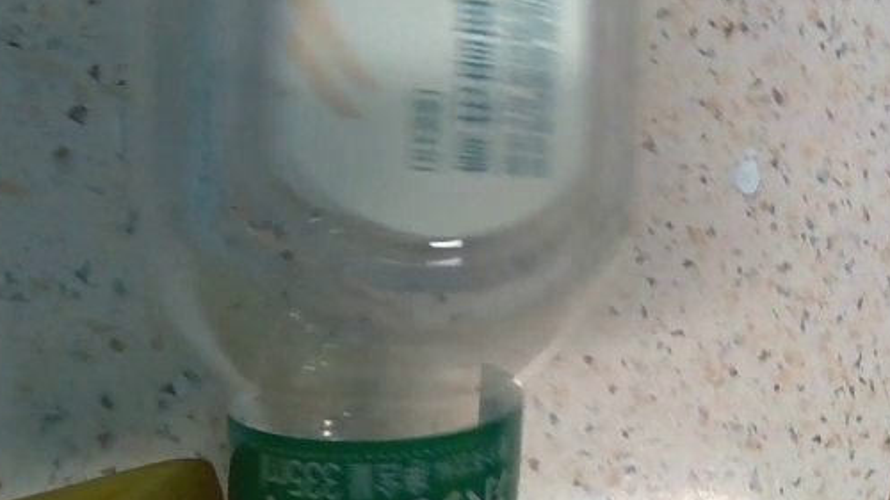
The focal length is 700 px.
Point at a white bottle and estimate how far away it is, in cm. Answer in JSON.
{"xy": [410, 283], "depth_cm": 11.9}
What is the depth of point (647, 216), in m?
0.145
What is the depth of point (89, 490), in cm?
8.0
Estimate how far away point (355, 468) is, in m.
0.088
